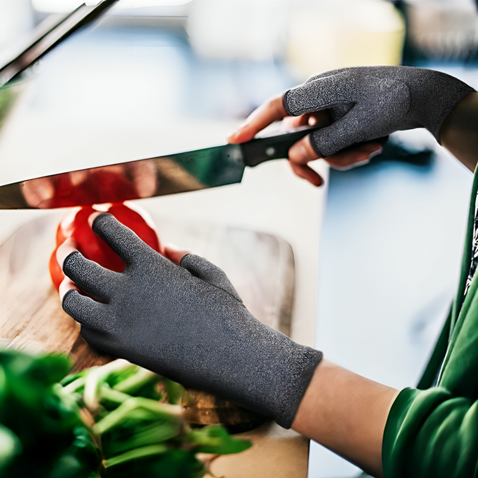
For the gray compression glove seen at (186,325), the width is 79 millimetres.
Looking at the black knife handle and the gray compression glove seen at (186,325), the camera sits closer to the gray compression glove.
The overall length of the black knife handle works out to 124 millimetres.
